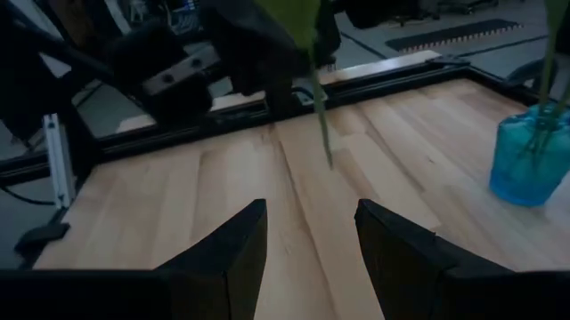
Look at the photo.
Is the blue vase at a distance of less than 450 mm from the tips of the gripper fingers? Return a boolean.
true

